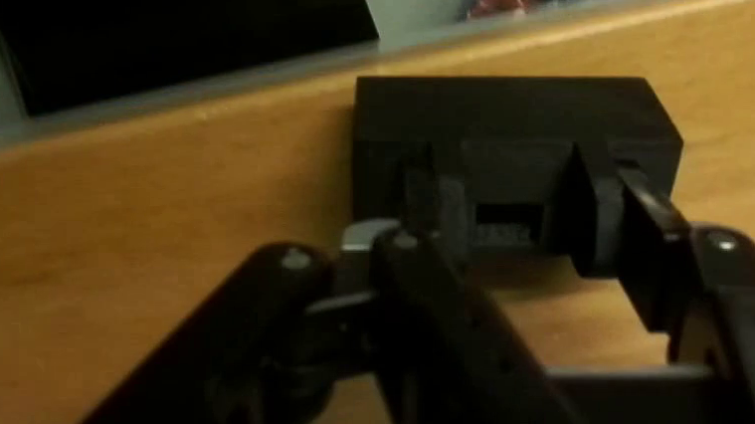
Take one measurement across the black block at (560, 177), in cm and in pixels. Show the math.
Physical size ≈ 7.4 cm
Endpoints: (351, 177), (675, 177)
Size in the image = 675 - 351 = 324 px
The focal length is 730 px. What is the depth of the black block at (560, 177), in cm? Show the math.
Depth = focal length * physical size / size in the image = 730 * 7.4 / 324 = 16.7 cm
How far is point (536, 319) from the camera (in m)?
0.219
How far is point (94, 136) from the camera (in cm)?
20.9
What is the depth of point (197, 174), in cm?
21.0
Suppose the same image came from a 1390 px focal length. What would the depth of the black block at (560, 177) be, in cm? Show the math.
Depth = focal length * physical size / size in the image = 1390 * 7.4 / 324 = 31.7 cm
